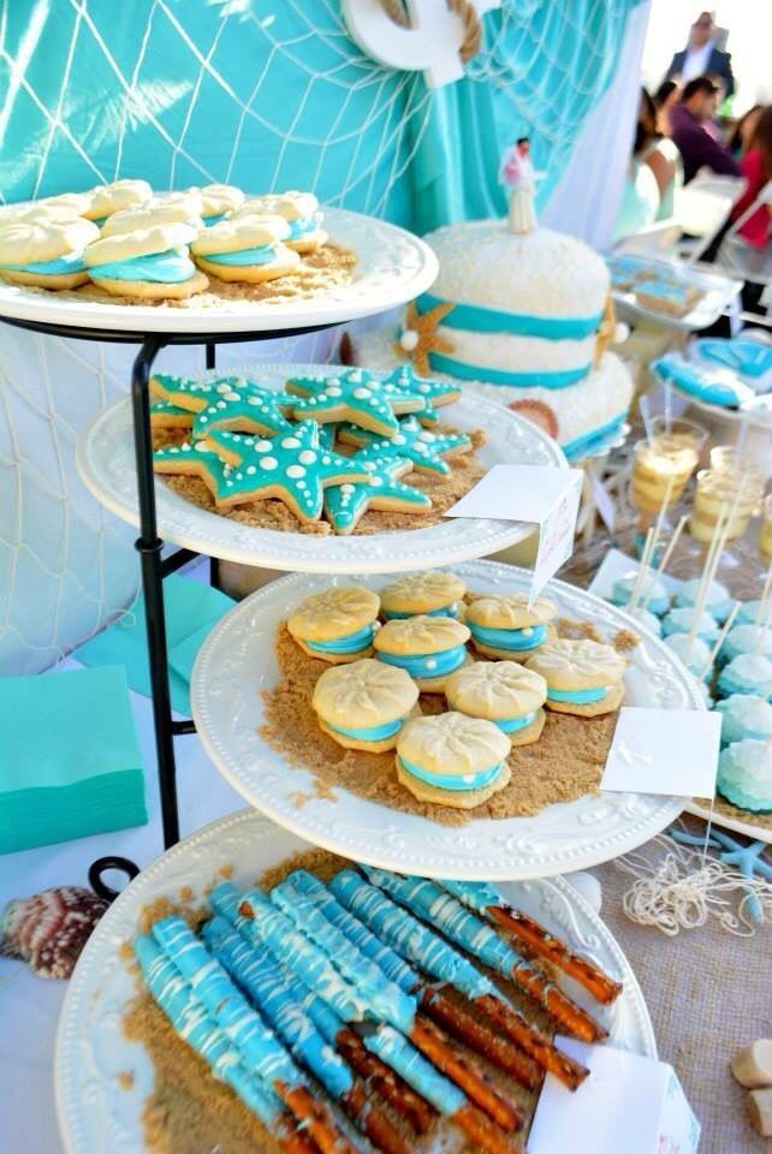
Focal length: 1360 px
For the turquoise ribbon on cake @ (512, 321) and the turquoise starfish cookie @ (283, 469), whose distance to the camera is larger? turquoise ribbon on cake
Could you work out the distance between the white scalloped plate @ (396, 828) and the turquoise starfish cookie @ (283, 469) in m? 0.220
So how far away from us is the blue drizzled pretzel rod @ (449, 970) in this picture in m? 0.841
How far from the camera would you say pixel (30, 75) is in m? 0.931
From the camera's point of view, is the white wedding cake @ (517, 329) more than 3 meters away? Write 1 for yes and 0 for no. 0
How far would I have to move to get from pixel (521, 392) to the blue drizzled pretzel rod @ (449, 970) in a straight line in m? 0.668
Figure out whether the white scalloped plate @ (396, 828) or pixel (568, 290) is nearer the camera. white scalloped plate @ (396, 828)
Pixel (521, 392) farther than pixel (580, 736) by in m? 0.479
